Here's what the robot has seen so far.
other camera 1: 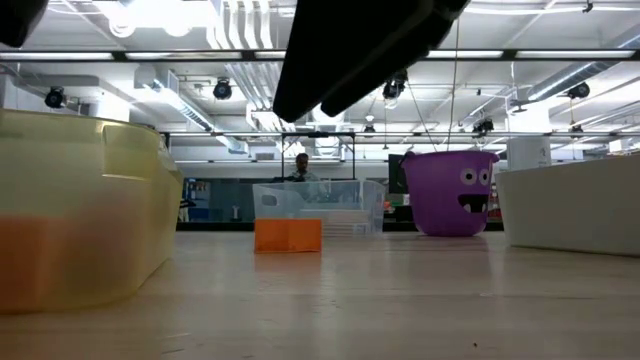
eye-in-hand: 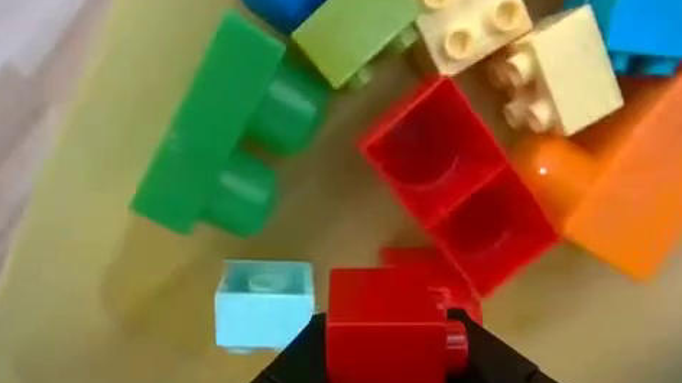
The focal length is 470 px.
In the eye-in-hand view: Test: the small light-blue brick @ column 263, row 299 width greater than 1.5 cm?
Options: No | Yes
Yes
